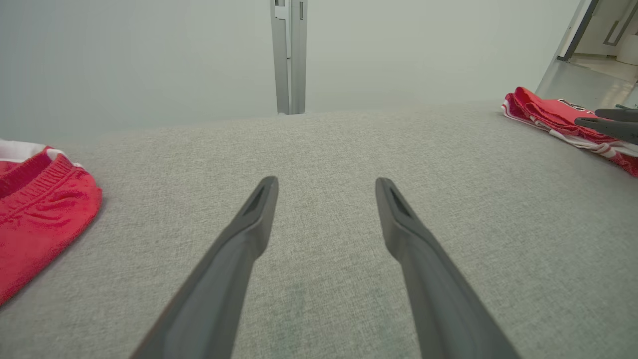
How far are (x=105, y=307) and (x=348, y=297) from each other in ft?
0.45

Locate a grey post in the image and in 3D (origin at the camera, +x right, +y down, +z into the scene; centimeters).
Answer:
(288,55), at (-7.8, -28.8, 60.0)

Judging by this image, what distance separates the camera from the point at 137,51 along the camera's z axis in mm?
504

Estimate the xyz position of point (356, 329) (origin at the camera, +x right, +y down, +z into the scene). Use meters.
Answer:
(0.019, 0.086, 0.130)

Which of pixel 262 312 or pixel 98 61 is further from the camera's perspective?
pixel 98 61

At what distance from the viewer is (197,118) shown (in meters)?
0.62

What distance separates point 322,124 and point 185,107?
17.35 inches

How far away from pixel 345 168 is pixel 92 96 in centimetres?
63.0

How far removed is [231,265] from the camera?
6.6cm

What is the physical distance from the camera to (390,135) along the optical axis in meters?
0.31

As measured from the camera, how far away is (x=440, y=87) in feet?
2.57

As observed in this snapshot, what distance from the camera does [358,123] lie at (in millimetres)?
342

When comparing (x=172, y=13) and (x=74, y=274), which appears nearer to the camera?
(x=74, y=274)

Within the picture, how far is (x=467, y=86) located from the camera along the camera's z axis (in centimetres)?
81.6

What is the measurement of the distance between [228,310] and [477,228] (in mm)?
195

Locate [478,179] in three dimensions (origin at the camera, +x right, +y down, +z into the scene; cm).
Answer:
(15.7, 0.8, 24.0)

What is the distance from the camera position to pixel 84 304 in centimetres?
13.0

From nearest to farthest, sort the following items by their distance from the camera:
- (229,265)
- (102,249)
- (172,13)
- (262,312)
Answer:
(229,265) → (262,312) → (102,249) → (172,13)
